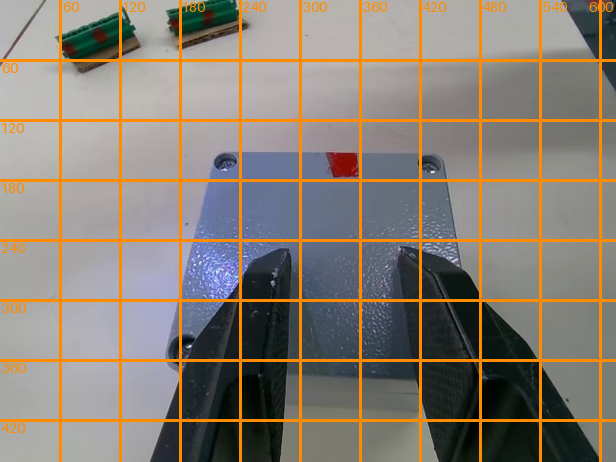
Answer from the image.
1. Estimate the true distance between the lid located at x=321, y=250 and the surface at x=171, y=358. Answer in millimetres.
48mm
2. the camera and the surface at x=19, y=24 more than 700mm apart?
Nope
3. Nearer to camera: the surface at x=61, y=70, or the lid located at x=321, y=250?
The lid located at x=321, y=250
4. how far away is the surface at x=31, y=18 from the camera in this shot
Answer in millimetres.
285mm
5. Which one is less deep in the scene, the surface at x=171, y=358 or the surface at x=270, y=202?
The surface at x=171, y=358
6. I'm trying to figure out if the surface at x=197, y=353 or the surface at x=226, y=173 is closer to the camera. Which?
The surface at x=197, y=353
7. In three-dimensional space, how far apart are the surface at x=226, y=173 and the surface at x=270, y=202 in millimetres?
19mm
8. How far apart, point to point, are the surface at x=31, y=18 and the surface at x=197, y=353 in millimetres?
347mm
